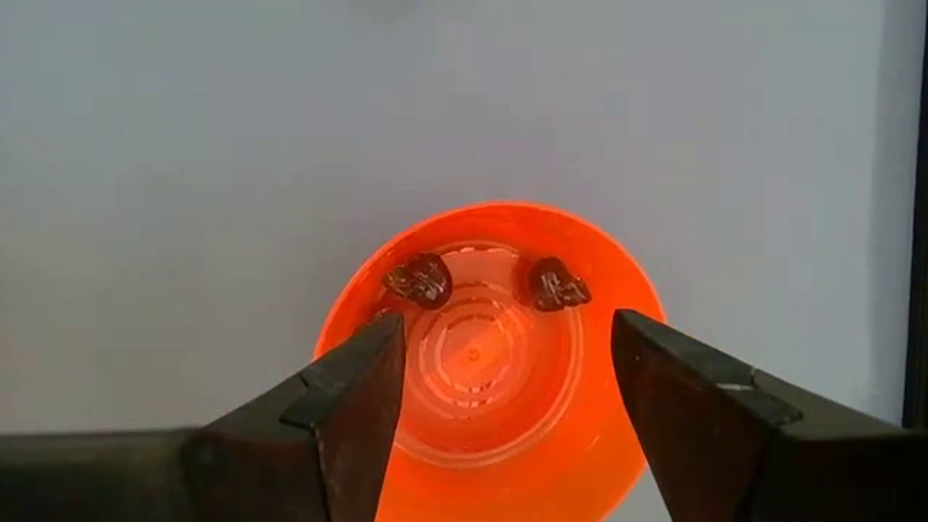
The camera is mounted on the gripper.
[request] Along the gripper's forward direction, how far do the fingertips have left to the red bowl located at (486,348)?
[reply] approx. 0.067 metres
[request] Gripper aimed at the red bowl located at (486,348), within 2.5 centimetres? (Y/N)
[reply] N
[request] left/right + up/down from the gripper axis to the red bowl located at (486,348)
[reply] 0.001 metres to the left; 0.043 metres down
